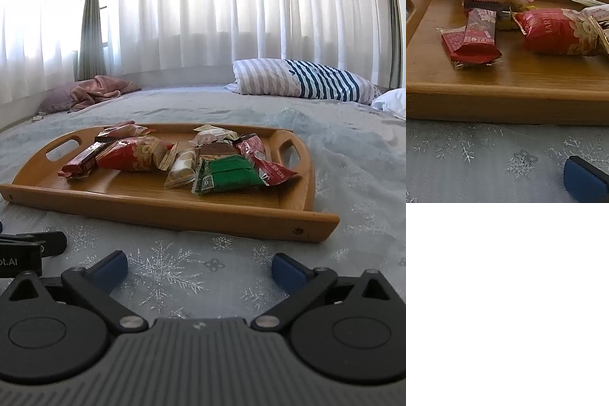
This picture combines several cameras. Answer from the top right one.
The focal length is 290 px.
Q1. Hey, which is nearer the camera, the wooden tray seen at (536, 110) or pixel (590, 200)?
A1. pixel (590, 200)

Q2. How far is pixel (517, 46) from where the picture was taken? In cm, please. No need to be exact. Number only.
A2. 26

Q3. How far into the scene is pixel (552, 199), counting from the camera? In cm, please. No need to be exact. Number only.
A3. 14

Q4. Estimate the real-world distance between pixel (575, 55) and the wooden tray seen at (536, 110). In cm, please. No need to be exact. Number only.
A4. 11

